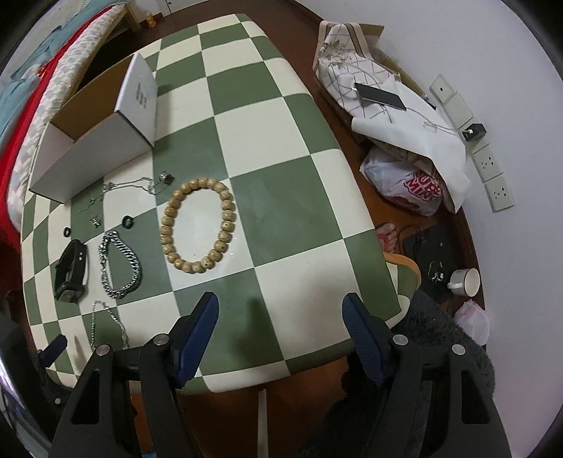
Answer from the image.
The z-distance from the camera to the spot at (282, 349) is 15.8 centimetres.
A straight line from the spot at (199, 262) to the spot at (288, 259) would be 7.1 centimetres long.
Going straight from the spot at (297, 348) to the spot at (394, 215) covers 58.5 centimetres.
Between the spot at (381, 129) and the spot at (394, 215), the lens is nearest to the spot at (381, 129).
The camera sees the spot at (297, 348) at a depth of 15.8 centimetres.
For the spot at (415, 127) versus the spot at (199, 262), the deeper object is the spot at (415, 127).
The distance between the camera and the spot at (288, 259) comes out to 16.9 centimetres.
